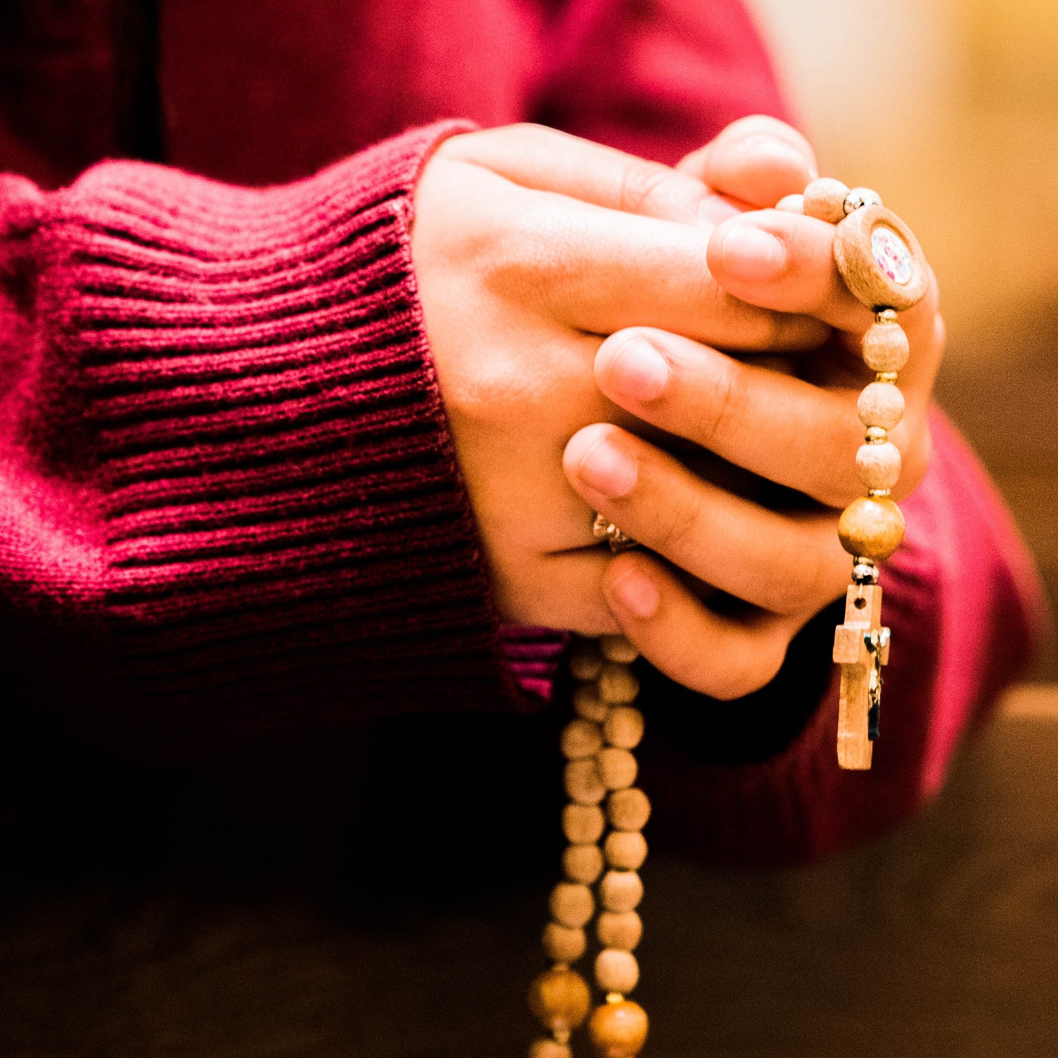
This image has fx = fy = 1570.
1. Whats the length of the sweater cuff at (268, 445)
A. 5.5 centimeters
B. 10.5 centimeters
B
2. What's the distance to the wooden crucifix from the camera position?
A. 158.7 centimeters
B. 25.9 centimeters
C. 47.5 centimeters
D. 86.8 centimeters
B
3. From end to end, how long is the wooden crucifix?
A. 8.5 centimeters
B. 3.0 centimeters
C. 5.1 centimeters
B
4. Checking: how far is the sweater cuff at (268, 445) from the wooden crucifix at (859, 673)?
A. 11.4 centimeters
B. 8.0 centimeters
A
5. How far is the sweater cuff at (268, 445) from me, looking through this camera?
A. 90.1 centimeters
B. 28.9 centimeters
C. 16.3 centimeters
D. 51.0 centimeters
B
